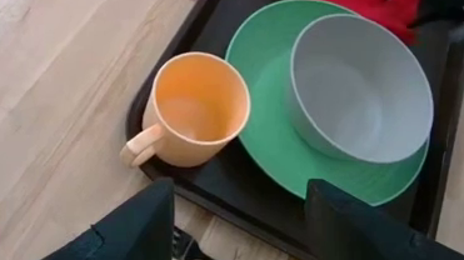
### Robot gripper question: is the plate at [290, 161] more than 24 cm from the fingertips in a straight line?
yes

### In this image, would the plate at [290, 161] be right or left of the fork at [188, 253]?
right

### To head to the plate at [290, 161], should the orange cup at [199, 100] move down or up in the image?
down

